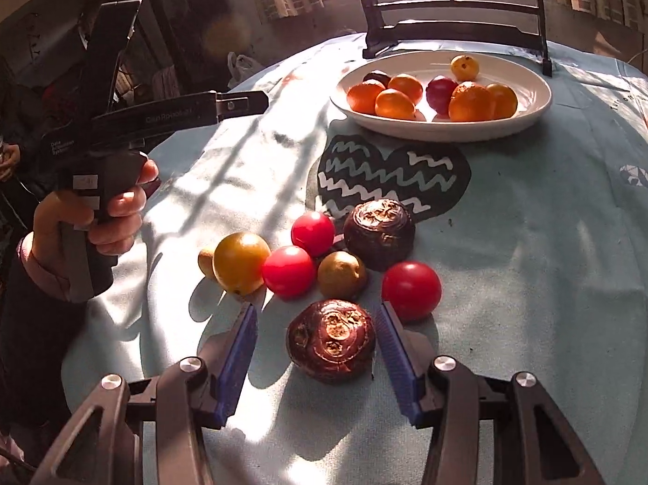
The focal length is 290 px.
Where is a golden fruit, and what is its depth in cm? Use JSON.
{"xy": [240, 255], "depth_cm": 16.9}
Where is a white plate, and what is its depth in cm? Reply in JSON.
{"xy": [533, 91], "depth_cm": 22.5}
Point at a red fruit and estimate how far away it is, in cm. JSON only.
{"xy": [439, 89], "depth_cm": 23.3}
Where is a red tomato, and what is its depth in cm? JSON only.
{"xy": [411, 285], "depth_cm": 13.0}
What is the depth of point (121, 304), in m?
0.214
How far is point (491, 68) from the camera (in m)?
0.284
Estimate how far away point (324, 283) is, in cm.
15.4
